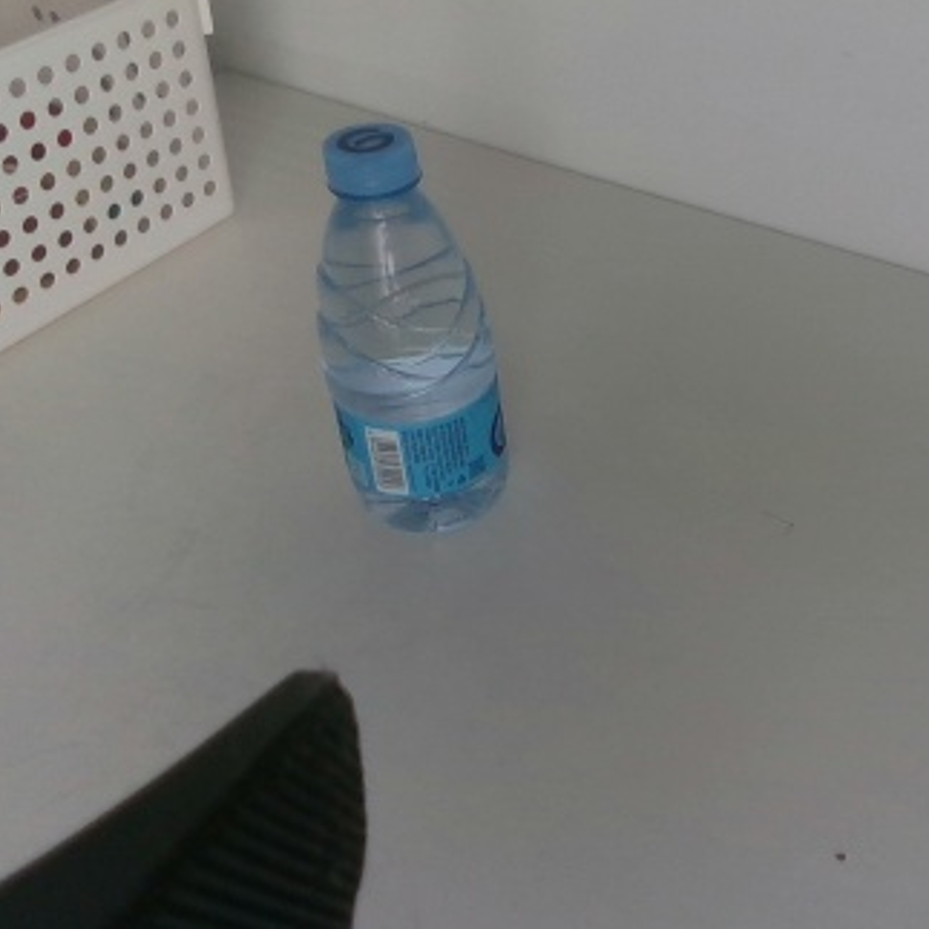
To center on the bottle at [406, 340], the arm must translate left.
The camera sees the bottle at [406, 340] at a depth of 19.0 inches.
